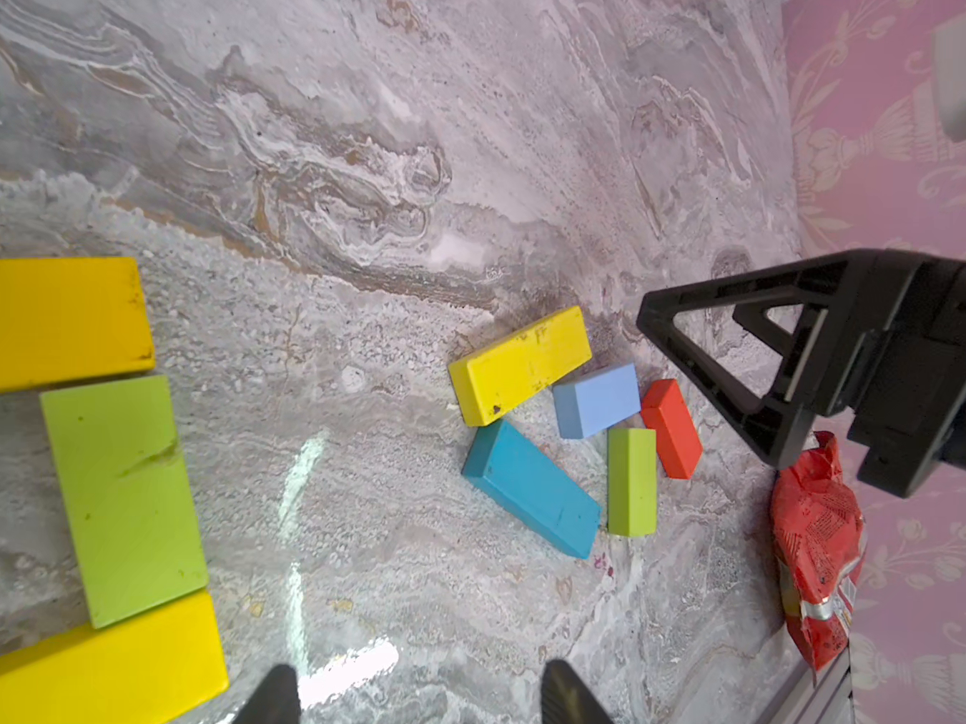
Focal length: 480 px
**Question:** Relative to where the hand is now, is the long yellow block @ x=510, y=369 left or right?
**Answer:** Right

**Question:** sideways + vertical offset from gripper axis to the lime green block @ x=109, y=423
**Answer:** Left: 3.3 inches, then up: 1.0 inches

**Question:** How far in the gripper's pointing direction does the long yellow block @ x=510, y=369 lie beyond the fingertips?
**Answer:** About 5.8 inches

**Question:** Looking at this frame, how far are the fingertips from the blue block @ x=510, y=470?
**Answer:** About 5.3 inches

**Question:** How much approach distance remains between the fingertips and the lime green block @ x=109, y=423?
**Answer:** About 2.1 inches

